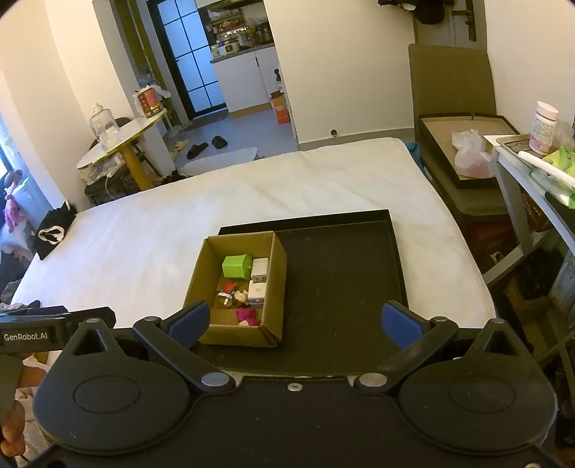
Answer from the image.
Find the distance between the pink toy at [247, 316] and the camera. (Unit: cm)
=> 46.7
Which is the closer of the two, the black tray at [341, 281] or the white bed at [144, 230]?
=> black tray
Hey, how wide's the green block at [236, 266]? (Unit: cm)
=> 6.1
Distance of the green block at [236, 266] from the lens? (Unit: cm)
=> 52.0
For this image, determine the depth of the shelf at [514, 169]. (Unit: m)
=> 0.320
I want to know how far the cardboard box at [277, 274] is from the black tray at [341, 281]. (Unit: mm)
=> 131
